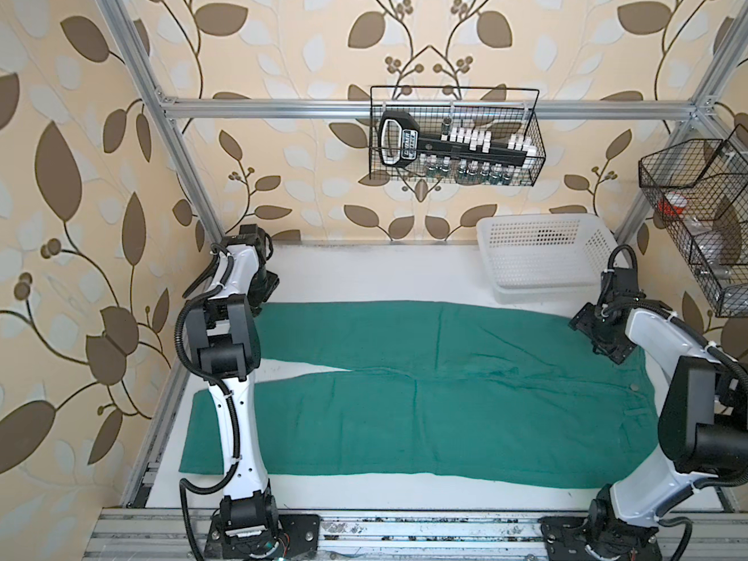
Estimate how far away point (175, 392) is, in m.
0.982
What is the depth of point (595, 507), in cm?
68.6
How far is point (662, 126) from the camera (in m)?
0.986
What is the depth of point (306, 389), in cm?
94.2
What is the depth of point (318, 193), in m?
1.128
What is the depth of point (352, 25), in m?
0.821
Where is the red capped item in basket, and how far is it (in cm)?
(671, 204), 82.6 cm
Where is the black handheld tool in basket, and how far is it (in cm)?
(401, 140), 86.1 cm
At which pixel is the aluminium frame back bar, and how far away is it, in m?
(348, 109), 0.919 m
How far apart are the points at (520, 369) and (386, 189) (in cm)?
57.2
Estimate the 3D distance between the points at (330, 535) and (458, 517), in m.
0.242
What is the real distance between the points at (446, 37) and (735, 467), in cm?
84.1
